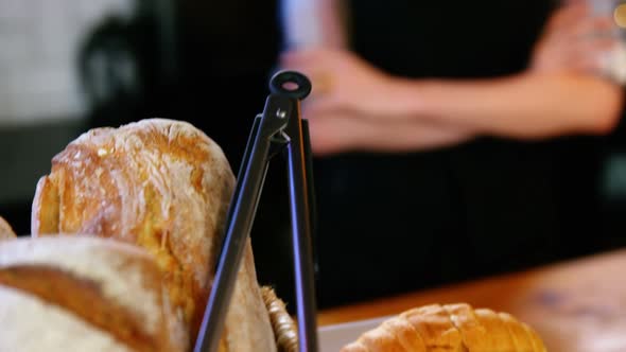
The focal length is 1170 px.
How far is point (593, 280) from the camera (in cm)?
110.1
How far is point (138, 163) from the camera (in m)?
0.763
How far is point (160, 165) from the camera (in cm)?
76.3
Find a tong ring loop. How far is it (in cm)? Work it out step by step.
Pixel: (293, 80)
Edges: (270, 81), (310, 87)
Size in pixels = √((310 − 270)² + (87 − 81)²) = 40 px
Actual size ≈ 2.6 cm
Depth = focal length × actual size / size in pixels = 1170 × 2.6 / 40 = 76.0 cm
